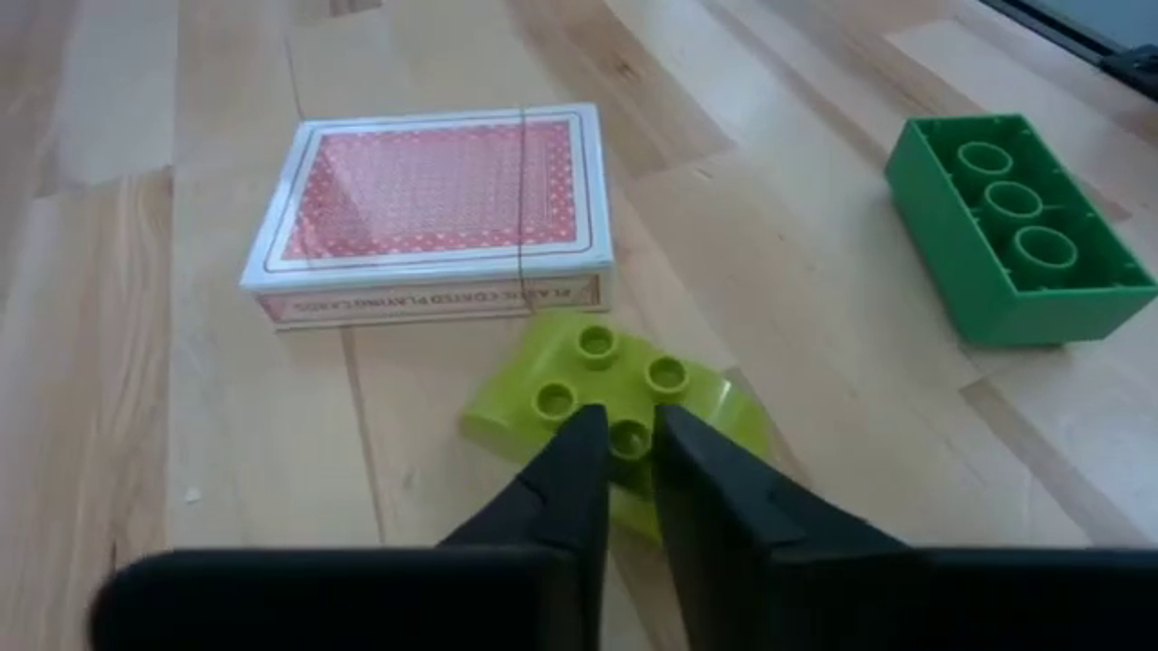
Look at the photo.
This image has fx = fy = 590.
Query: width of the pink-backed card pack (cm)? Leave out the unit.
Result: 9.1
